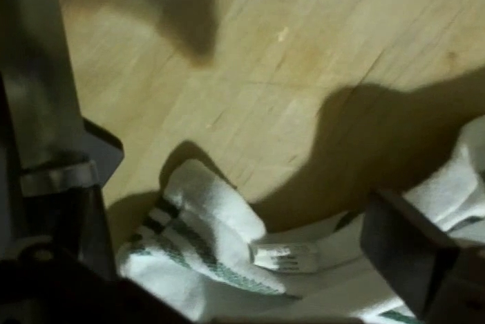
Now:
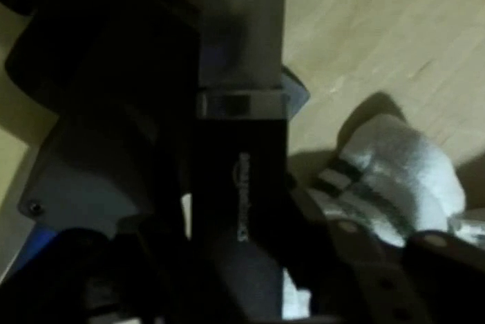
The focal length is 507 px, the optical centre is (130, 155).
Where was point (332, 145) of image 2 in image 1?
[156, 187]
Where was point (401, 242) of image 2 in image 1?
[205, 270]
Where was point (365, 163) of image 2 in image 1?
[179, 202]
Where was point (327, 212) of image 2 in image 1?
[145, 251]
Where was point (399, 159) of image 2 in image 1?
[200, 199]
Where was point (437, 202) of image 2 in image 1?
[234, 232]
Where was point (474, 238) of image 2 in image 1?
[274, 259]
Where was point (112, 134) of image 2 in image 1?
out of view
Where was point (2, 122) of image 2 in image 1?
out of view
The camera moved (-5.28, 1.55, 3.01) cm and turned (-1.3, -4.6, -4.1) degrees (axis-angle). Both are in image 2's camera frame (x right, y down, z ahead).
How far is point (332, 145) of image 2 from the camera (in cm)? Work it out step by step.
Match in image 1: (156, 187)
Lens distortion: small
Corrected for the turn = (156, 187) rotated by (1.3, 4.6, 4.1) degrees = (195, 179)
Shift in x = 195 - 332 = -137 px
Pixels from centre = 195 - 130 = 65 px
Depth = (focal length × move right - pixels from centre × move ahead) / shift = (507 × (-5.28) - 65 × 3.01) / (-137) = (-2676.96 - 195.65) / (-137) = -2872.61 / (-137) = 21.0 cm
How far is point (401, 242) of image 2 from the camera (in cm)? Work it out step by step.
Match in image 1: (205, 270)
Lens distortion: small
Corrected for the turn = (205, 270) rotated by (1.3, 4.6, 4.1) degrees = (239, 266)
Shift in x = 239 - 401 = -162 px
Pixels from centre = 239 - 130 = 109 px
Depth = (focal length × move right - pixels from centre × move ahead) / shift = (507 × (-5.28) - 109 × 3.01) / (-162) = (-2676.96 - 328.09) / (-162) = -3005.05 / (-162) = 18.5 cm
